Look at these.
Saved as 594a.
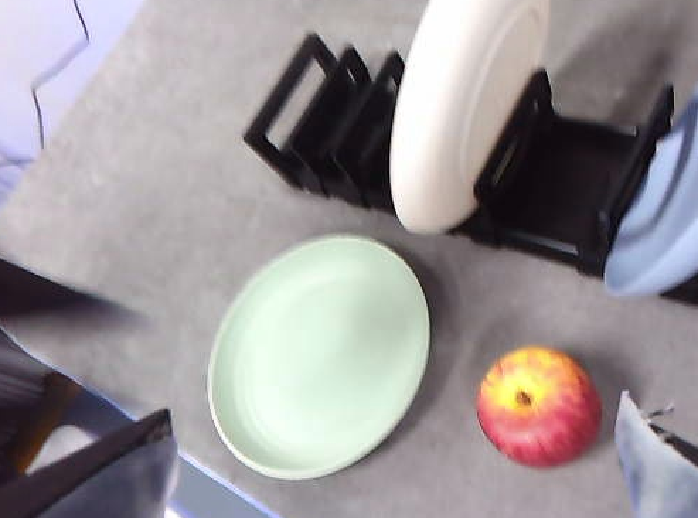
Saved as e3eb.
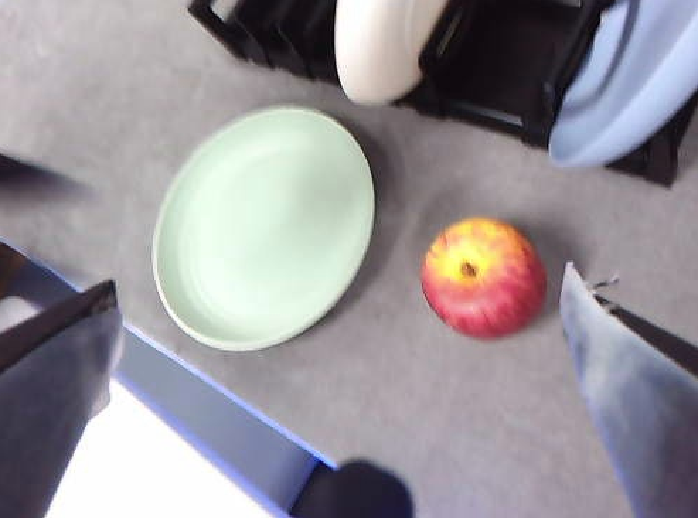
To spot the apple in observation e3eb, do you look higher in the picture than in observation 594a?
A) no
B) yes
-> B) yes
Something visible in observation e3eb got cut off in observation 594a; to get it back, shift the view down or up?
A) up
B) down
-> B) down
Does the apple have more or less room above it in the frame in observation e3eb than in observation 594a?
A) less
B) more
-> A) less
